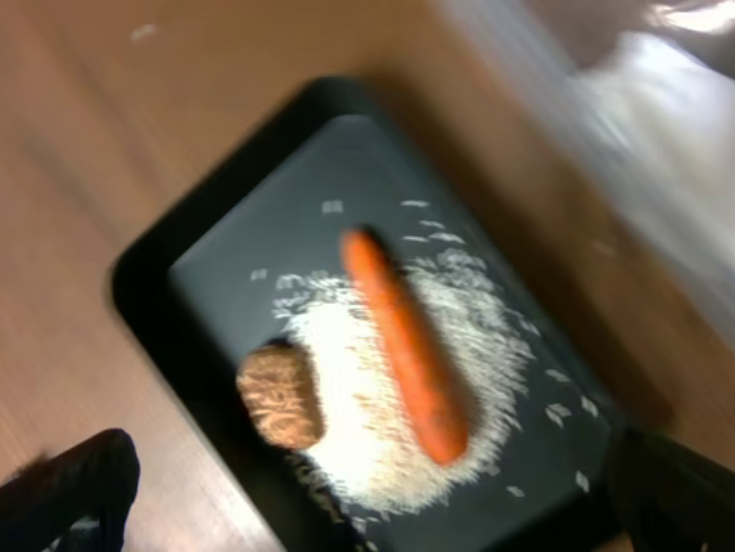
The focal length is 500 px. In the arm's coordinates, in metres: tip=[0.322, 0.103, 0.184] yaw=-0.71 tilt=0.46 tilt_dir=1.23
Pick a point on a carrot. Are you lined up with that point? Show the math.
Carrot: at (418, 361)
Where the gripper would land: (427, 330)
Gap right in the picture: about -0.004 m
Gap up in the picture: about -0.015 m
Picture right, in the arm's axes = (cos(yaw), sin(yaw)) = (cos(-0.71), sin(-0.71)) = (0.758, -0.652)
Picture up, in the arm's axes = (-sin(yaw), cos(yaw)) = (0.652, 0.758)
Move = gap right * picture right + gap up * picture up = -0.004 * (0.758, -0.652) + (-0.015) * (0.652, 0.758) = (-0.013, -0.009) m
New position = tip + move = (0.322, 0.103) + (-0.013, -0.009) = (0.309, 0.094) m
Distance to move = sqrt((-0.013)^2 + (-0.009)^2) = 0.016 m
Lined up (within 0.02 m)? 0.016 < 0.02, so yes
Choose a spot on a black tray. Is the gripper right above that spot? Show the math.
Black tray: at (329, 154)
Where the gripper would land: (427, 330)
Gap right in the picture: about -0.058 m
Gap up in the picture: about 0.099 m
Picture right, in the arm's axes = (cos(yaw), sin(yaw)) = (cos(-0.71), sin(-0.71)) = (0.758, -0.652)
Picture up, in the arm's axes = (-sin(yaw), cos(yaw)) = (0.652, 0.758)
Move = gap right * picture right + gap up * picture up = -0.058 * (0.758, -0.652) + 0.099 * (0.652, 0.758) = (0.021, 0.113) m
New position = tip + move = (0.322, 0.103) + (0.021, 0.113) = (0.343, 0.216) m
Distance to move = sqrt(0.021^2 + 0.113^2) = 0.115 m
Lined up (within 0.02 m)? 0.115 >= 0.02, so no
